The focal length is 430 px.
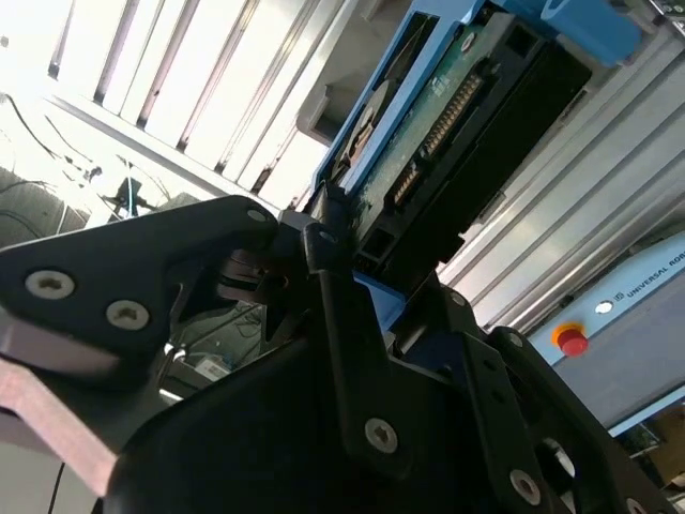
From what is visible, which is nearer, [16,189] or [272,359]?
[272,359]

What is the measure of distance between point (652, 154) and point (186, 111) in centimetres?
44.0

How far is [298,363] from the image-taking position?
0.260 feet

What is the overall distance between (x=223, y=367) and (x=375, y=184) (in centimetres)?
170.1

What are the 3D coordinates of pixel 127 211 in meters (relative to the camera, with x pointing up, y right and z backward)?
(0.138, -0.672, -1.336)

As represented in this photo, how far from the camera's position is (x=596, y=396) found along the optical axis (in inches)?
21.21

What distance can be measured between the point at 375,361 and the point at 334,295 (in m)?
0.018

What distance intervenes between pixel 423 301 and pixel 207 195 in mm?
347

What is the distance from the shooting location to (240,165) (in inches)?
16.24

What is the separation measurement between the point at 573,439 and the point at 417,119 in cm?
9.2

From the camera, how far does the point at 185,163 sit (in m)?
0.411

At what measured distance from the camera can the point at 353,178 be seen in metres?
0.154

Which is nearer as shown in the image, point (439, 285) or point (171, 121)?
point (439, 285)

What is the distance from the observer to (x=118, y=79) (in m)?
0.371

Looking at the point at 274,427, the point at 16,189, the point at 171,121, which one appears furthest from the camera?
the point at 16,189

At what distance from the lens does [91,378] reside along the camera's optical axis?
6.4cm

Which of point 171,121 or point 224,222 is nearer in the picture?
point 224,222

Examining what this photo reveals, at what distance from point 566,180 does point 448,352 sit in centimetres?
38.3

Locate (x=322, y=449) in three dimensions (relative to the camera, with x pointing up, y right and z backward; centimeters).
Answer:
(-3.0, -0.3, -6.6)

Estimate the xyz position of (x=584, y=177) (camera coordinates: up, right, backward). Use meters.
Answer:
(0.076, 0.240, -0.414)

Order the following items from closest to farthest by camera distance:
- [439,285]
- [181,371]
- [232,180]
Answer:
[439,285] < [232,180] < [181,371]

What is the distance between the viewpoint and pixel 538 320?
1.654 feet

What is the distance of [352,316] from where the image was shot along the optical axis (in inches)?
3.45
